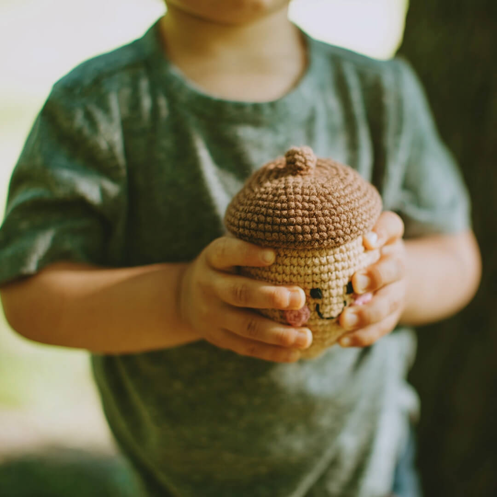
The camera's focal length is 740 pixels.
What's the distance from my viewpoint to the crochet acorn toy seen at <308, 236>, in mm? about 378 mm
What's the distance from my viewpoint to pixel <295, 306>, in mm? about 385 mm
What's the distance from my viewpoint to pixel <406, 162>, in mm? about 532 mm
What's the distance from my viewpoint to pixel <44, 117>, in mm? about 474 mm
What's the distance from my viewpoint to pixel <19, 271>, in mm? about 453 mm
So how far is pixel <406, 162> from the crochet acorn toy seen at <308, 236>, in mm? about 183 mm
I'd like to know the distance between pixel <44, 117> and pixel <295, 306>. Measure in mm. about 212 mm
